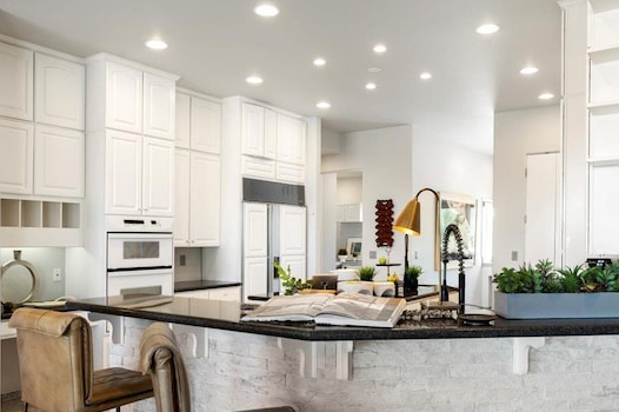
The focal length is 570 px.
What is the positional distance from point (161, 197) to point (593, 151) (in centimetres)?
364

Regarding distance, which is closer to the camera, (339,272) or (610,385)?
(610,385)

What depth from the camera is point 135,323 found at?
277cm

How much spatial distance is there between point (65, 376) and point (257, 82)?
3916mm

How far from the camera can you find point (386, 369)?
2031 mm

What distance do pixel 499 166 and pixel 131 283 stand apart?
4309 mm

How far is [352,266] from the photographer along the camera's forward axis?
27.5 feet

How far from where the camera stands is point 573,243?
3177 mm

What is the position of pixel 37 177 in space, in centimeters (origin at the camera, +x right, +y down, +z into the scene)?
(-209, -22, 440)

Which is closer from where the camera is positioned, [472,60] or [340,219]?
[472,60]

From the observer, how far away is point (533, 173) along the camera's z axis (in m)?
6.41

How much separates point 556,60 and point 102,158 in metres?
3.87

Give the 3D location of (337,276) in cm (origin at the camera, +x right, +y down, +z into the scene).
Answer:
(20, 52, 418)

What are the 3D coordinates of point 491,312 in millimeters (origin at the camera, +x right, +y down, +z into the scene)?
(692, 405, 2139)

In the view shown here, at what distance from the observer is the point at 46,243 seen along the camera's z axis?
446 cm

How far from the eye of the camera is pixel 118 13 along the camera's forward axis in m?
3.84

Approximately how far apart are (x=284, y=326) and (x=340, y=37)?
2.98m

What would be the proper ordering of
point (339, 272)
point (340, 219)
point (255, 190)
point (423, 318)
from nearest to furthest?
point (423, 318)
point (339, 272)
point (255, 190)
point (340, 219)

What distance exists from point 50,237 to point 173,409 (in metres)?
3.39

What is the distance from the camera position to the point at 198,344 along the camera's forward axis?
7.89 feet

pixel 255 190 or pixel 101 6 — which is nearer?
pixel 101 6

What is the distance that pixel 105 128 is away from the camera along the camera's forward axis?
183 inches

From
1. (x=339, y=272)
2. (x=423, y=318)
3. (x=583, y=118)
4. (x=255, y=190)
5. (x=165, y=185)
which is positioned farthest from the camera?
(x=255, y=190)
